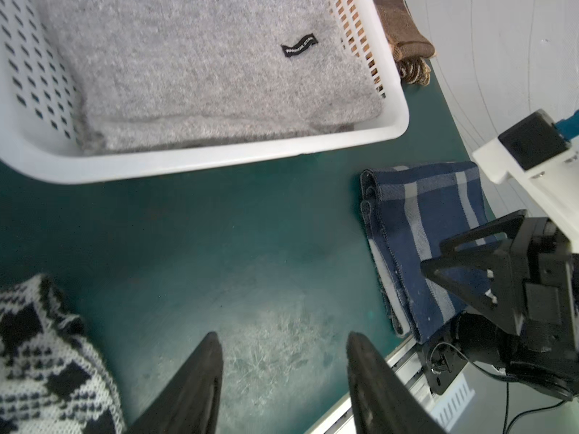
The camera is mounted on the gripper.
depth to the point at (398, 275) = 0.346m
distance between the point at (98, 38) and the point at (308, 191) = 0.241m
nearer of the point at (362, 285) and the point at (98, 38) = the point at (98, 38)
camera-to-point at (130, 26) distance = 0.205m
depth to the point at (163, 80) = 0.210m
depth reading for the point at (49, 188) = 0.202m
